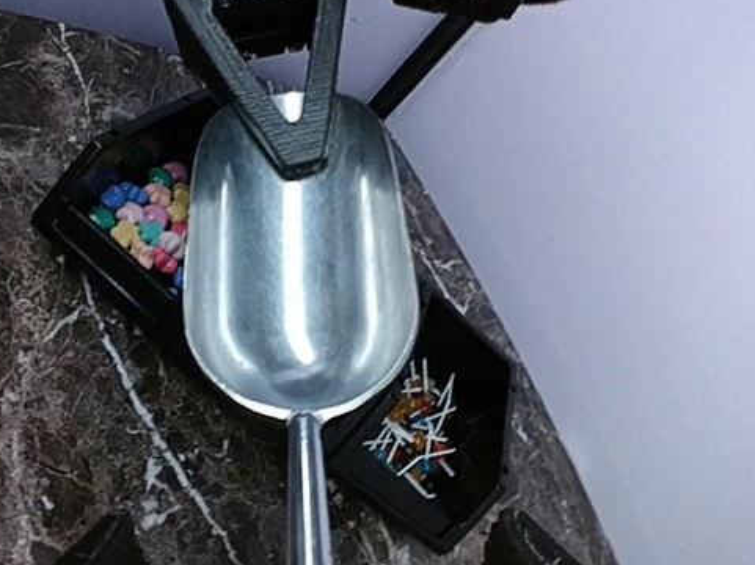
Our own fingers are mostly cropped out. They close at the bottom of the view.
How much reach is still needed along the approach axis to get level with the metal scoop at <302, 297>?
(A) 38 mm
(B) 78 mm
B

